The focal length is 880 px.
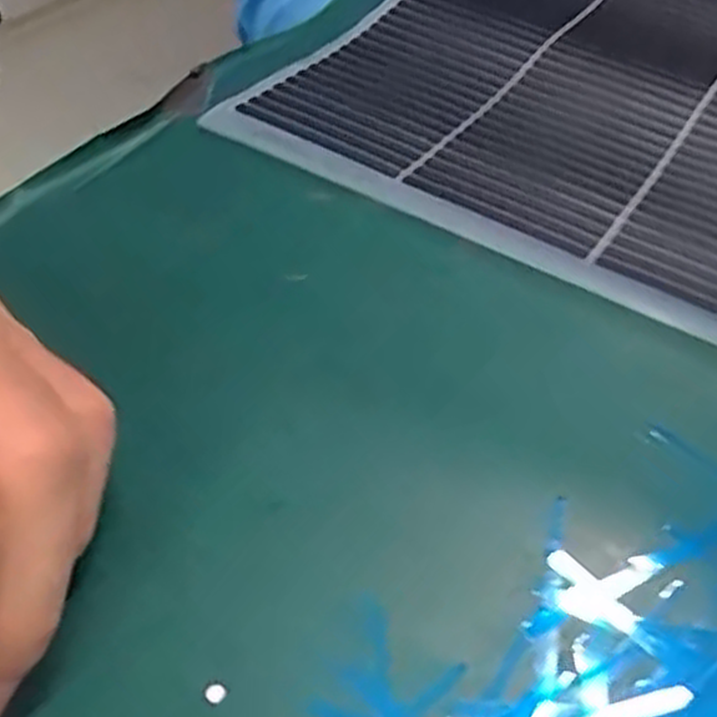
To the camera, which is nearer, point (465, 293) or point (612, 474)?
point (612, 474)

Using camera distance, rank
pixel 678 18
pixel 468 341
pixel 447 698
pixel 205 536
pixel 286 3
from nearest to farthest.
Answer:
pixel 447 698 → pixel 205 536 → pixel 468 341 → pixel 678 18 → pixel 286 3

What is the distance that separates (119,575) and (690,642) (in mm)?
112

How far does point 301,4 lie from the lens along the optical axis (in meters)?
0.64

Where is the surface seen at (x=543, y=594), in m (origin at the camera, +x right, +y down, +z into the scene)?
(0.037, 0.047, 0.176)

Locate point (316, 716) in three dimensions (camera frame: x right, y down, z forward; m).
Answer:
(-0.007, 0.065, 0.164)

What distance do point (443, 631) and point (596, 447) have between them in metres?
0.06

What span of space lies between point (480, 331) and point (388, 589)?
0.07 m

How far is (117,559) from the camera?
182 millimetres

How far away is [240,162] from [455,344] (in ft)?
0.32

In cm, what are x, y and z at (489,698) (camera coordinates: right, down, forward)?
(2.4, 6.3, 16.4)

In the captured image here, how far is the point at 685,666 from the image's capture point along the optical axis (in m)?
0.17

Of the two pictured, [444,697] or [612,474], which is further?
[612,474]

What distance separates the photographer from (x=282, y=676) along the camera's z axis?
0.17 metres

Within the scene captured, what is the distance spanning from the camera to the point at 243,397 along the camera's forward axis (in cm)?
21.3

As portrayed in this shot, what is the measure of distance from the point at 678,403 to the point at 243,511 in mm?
104

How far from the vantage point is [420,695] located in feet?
0.54

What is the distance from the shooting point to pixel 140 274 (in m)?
0.25

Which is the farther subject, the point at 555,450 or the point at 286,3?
the point at 286,3

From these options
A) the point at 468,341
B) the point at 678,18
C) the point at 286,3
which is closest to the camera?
the point at 468,341

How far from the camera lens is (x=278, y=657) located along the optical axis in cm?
17.1

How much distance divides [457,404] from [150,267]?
0.318 feet

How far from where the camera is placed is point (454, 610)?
0.576ft
